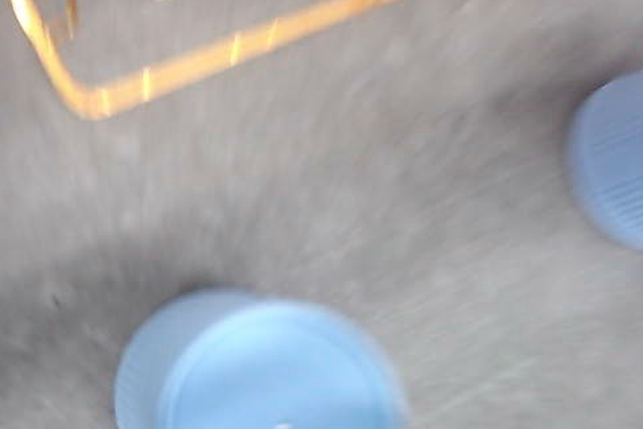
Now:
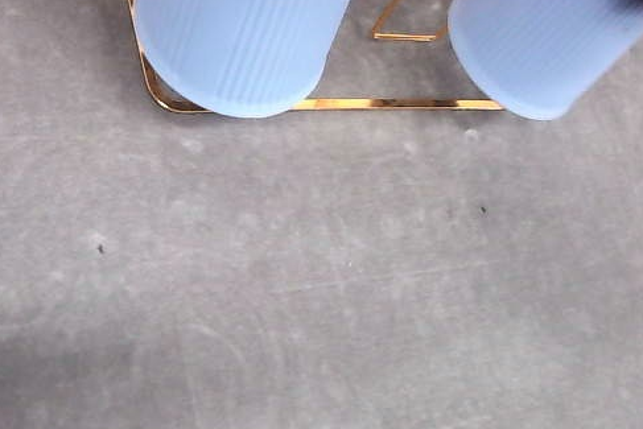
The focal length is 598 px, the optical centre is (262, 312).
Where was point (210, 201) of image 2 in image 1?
[164, 206]
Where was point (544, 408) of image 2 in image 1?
[605, 329]
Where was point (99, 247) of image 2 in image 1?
[56, 300]
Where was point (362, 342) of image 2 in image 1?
[372, 316]
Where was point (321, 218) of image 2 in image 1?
[298, 183]
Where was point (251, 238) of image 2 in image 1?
[220, 235]
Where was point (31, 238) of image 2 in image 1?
out of view
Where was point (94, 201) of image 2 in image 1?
[36, 250]
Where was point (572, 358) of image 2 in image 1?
[637, 258]
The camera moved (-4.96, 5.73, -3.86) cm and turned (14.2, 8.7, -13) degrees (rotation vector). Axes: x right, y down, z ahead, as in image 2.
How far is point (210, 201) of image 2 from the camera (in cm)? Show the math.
Same point in image 1: (164, 206)
Lens distortion: small
Corrected for the turn = (164, 206) rotated by (-14.2, -8.7, 13) degrees = (81, 323)
Shift in x = 81 - 210 = -129 px
Pixels from centre = 81 - 262 = -181 px
Depth = (focal length * move right - pixels from centre * move ahead) / shift = (598 * (-4.96) - (-181) * (-3.86)) / (-129) = (-2966.08 - 698.66) / (-129) = -3664.74 / (-129) = 28.4 cm
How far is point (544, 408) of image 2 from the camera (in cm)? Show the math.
Same point in image 1: (605, 329)
Lens distortion: small
Corrected for the turn = (605, 329) rotated by (-14.2, -8.7, 13) degrees = (479, 541)
Shift in y = 541 - 408 = 133 px
Pixels from centre = 541 - 312 = 229 px
Depth = (focal length * move down - pixels from centre * move ahead) / shift = (598 * 5.73 - 229 * (-3.86)) / 133 = (3426.54 - (-883.94)) / 133 = 4310.48 / 133 = 32.4 cm
